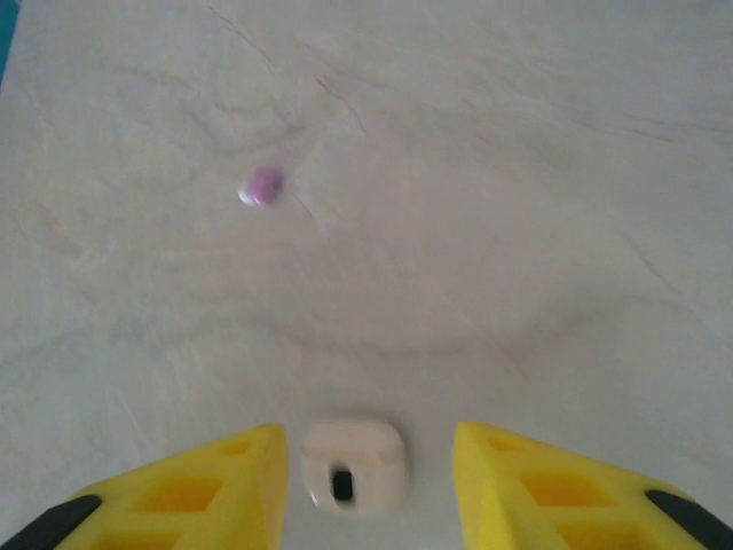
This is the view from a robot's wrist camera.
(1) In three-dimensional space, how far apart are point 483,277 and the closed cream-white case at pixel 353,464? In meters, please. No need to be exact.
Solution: 0.11
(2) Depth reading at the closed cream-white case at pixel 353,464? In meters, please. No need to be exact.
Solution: 0.21
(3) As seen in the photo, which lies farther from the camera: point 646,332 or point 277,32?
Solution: point 277,32
